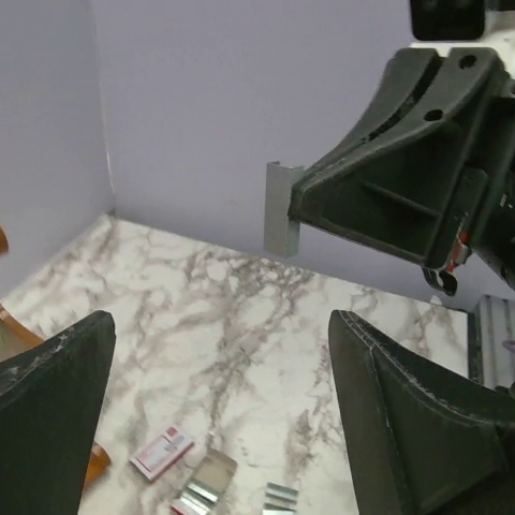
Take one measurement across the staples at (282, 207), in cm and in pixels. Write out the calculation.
Actual size ~ 3.6 cm
Endpoints: (279, 256), (285, 166)
Size in pixels = sqrt((285 - 279)**2 + (256 - 166)**2) = 90 px
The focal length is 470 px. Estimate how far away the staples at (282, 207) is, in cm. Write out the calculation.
Depth = focal length * actual size / size in pixels = 470 * 3.6 / 90 = 18.8 cm
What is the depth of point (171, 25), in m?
0.744
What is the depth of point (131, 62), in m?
0.803
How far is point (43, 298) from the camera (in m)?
0.758
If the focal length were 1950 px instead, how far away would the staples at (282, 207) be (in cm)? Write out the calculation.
Depth = focal length * actual size / size in pixels = 1950 * 3.6 / 90 = 78.0 cm
